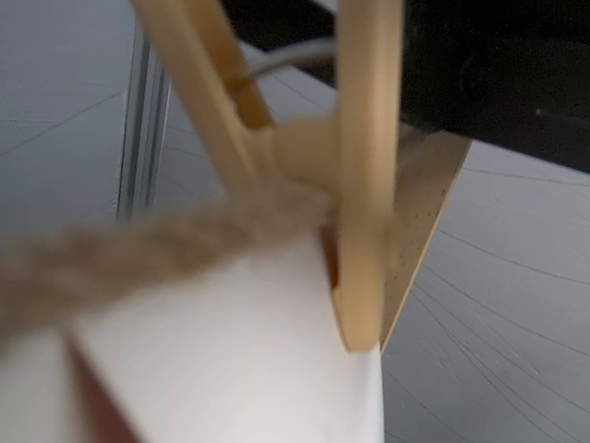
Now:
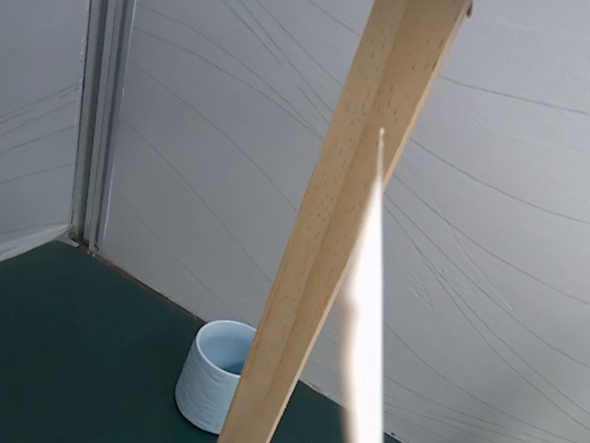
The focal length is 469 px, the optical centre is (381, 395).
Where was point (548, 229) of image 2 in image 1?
[569, 296]
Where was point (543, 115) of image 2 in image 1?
[555, 192]
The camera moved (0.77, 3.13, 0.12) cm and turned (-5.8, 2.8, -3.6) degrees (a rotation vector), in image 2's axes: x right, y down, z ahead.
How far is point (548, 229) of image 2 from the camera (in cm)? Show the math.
Match in image 1: (569, 296)
Lens distortion: small, but non-square pixels can throw off triangulation
Estimated depth ≈ 54.9 cm
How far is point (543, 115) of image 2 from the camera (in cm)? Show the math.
Match in image 1: (555, 192)
Lens distortion: small, but non-square pixels can throw off triangulation
Estimated depth ≈ 49.4 cm
